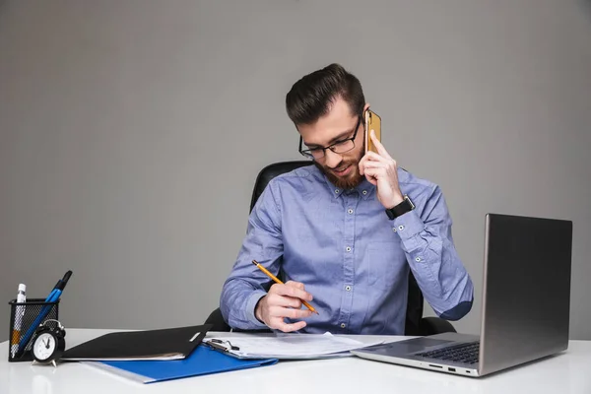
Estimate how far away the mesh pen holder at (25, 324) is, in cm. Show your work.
Edge pixels: (32, 298), (32, 360)
True span parallel to the image plane ~ 12.1 cm
Span in the image = 360 - 298 = 62 px
Focal length ~ 590 px
Depth = focal length * true span / span in the image = 590 * 12.1 / 62 = 115.1 cm
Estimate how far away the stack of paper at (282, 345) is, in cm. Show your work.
Edge pixels: (202, 341), (384, 341)
True span parallel to the image plane ~ 37.6 cm
Span in the image = 384 - 202 = 182 px
Depth = focal length * true span / span in the image = 590 * 37.6 / 182 = 121.9 cm
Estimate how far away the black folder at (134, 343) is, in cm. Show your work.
Edge pixels: (63, 352), (202, 341)
True span parallel to the image plane ~ 28.0 cm
Span in the image = sqrt((202 - 63)**2 + (352 - 341)**2) = 139 px
Depth = focal length * true span / span in the image = 590 * 28.0 / 139 = 118.8 cm
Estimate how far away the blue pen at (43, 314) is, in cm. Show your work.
Edge pixels: (71, 270), (14, 356)
True span parallel to the image plane ~ 20.6 cm
Span in the image = sqrt((71 - 14)**2 + (356 - 270)**2) = 103 px
Depth = focal length * true span / span in the image = 590 * 20.6 / 103 = 118.0 cm
